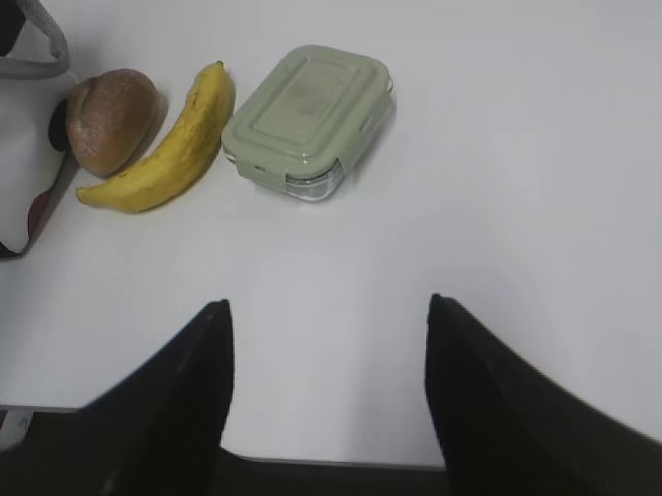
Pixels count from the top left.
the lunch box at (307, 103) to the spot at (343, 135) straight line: 5 centimeters
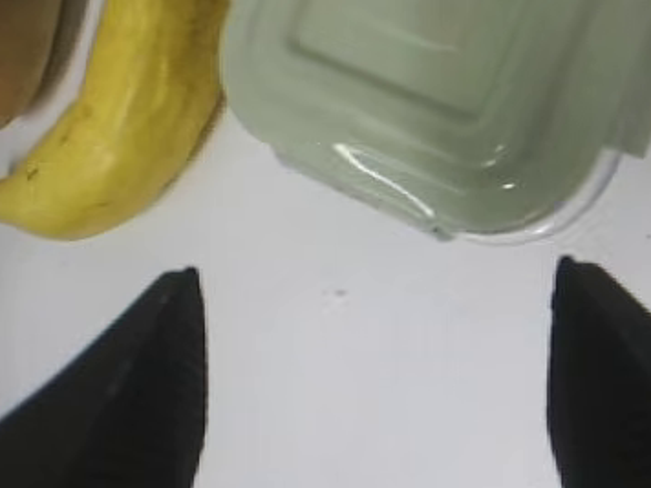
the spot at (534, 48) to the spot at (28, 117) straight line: 21 centimeters
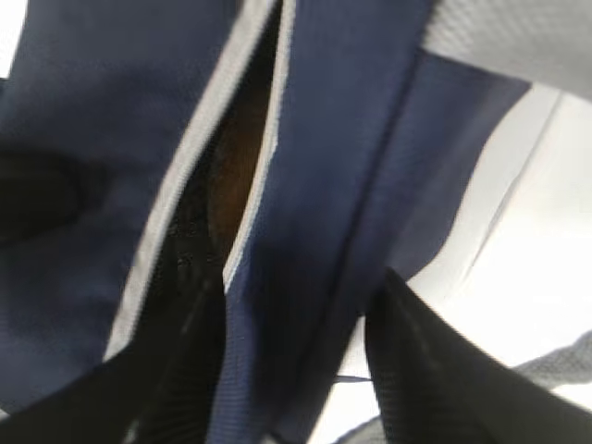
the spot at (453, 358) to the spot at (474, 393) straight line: 1 centimeter
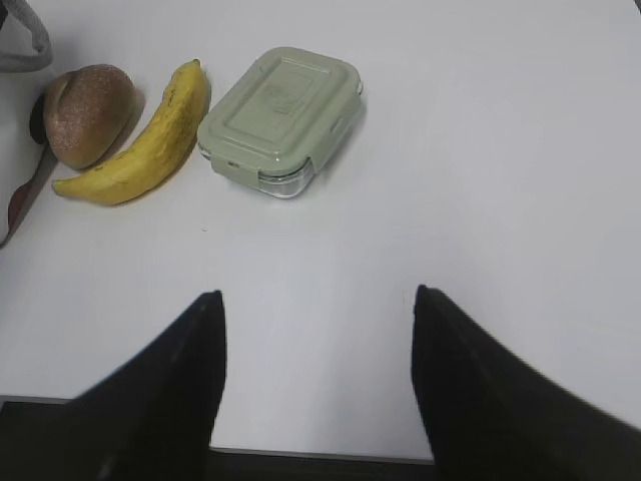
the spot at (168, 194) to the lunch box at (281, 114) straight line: 13 centimeters
